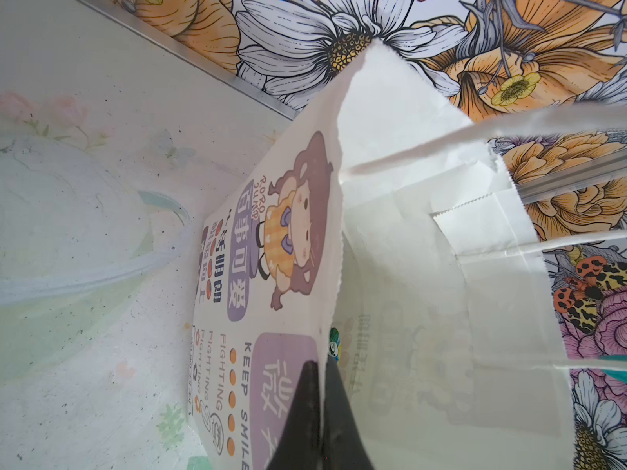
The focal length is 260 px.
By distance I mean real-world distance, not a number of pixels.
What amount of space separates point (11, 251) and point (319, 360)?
11.18 inches

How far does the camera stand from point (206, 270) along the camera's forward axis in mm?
264

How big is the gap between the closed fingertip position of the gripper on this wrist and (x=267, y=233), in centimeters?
8.0

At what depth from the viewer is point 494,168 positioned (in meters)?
0.17

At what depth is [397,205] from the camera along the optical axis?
229mm

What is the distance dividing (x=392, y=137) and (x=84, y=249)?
28.3cm

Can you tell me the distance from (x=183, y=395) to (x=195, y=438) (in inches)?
1.59

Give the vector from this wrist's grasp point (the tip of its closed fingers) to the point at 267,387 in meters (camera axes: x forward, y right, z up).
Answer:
(0.033, -0.024, -0.019)

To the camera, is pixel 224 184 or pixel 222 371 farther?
pixel 224 184

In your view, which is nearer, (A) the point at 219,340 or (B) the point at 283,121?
(A) the point at 219,340

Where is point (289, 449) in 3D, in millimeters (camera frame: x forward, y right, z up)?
(62, -6, -46)

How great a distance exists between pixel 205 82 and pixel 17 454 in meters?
0.39

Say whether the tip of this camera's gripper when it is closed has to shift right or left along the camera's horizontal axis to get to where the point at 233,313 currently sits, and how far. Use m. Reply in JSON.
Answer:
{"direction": "left", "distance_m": 0.057}

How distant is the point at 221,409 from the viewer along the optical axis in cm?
18.4

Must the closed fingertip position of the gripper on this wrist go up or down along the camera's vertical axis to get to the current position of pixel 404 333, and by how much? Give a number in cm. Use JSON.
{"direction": "down", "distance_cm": 4.0}

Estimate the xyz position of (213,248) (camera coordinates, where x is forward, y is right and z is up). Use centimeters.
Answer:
(25.5, -9.5, -1.1)

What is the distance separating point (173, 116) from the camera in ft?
1.07

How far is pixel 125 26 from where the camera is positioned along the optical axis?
0.32 meters

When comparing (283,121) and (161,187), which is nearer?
(161,187)

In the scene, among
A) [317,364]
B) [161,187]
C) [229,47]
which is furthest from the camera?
[229,47]

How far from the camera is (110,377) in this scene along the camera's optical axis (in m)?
0.24

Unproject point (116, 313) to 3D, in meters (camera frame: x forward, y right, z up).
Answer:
(0.253, -0.183, -0.068)

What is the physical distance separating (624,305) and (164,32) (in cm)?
92.2

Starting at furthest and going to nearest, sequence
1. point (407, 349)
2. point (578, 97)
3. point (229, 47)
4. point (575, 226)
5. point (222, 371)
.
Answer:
point (575, 226)
point (578, 97)
point (229, 47)
point (407, 349)
point (222, 371)

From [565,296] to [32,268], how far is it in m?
0.88

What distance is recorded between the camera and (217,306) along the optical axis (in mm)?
219

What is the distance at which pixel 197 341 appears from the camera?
0.839 ft
